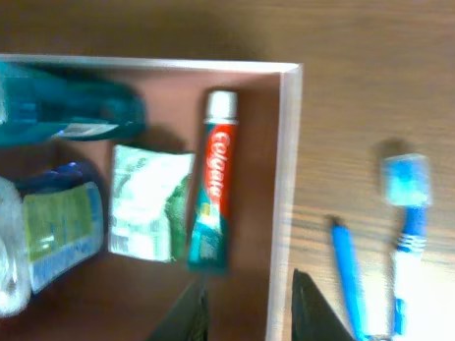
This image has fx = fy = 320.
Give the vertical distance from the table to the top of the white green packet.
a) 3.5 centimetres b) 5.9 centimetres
a)
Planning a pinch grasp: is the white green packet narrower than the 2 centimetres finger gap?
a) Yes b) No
b)
